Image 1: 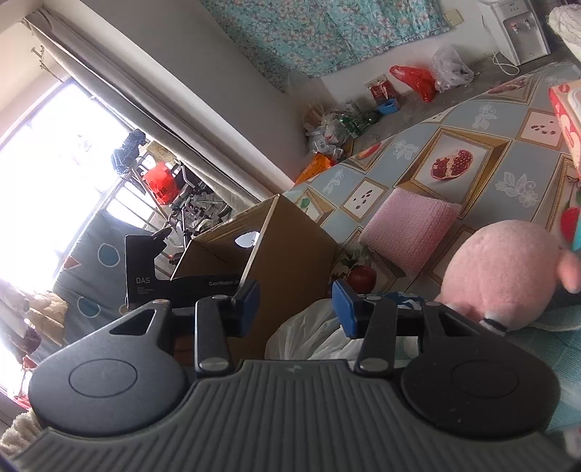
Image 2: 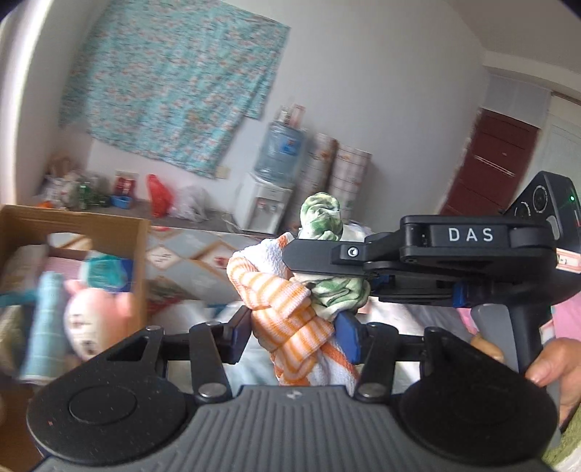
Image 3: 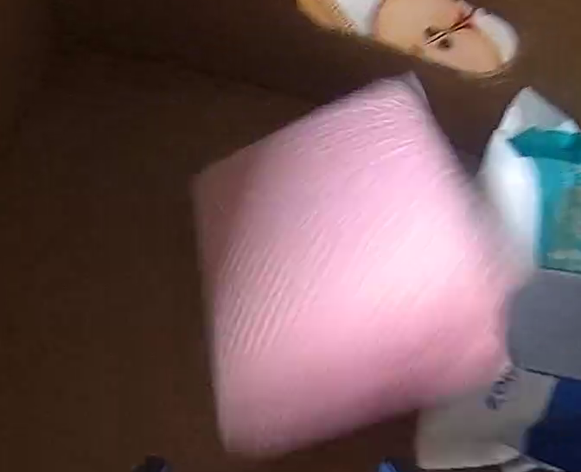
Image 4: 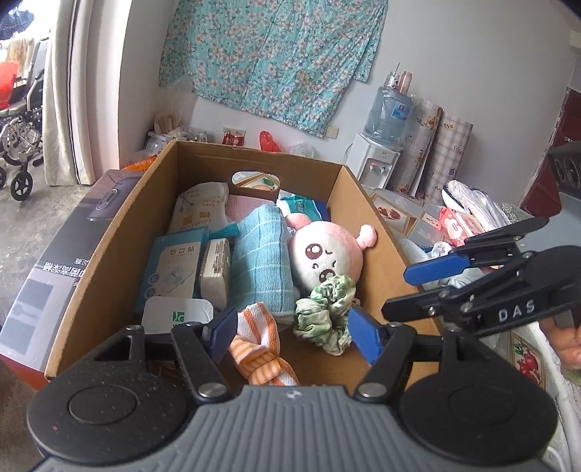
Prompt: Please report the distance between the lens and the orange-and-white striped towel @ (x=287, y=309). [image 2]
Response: 0.13 m

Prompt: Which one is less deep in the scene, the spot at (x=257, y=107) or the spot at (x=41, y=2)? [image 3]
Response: the spot at (x=41, y=2)

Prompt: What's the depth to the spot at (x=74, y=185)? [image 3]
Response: 0.24 m

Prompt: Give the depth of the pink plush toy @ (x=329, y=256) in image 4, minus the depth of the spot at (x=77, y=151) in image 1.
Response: -1.80 m

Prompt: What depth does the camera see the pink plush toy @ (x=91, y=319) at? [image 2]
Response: 0.23 m

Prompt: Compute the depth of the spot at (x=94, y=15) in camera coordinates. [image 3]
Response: 0.25 m

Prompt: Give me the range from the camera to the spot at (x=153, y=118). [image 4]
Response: 1.53 m

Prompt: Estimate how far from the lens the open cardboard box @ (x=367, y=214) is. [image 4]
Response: 0.35 m

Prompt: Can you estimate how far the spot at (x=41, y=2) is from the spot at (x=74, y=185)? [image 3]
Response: 0.07 m

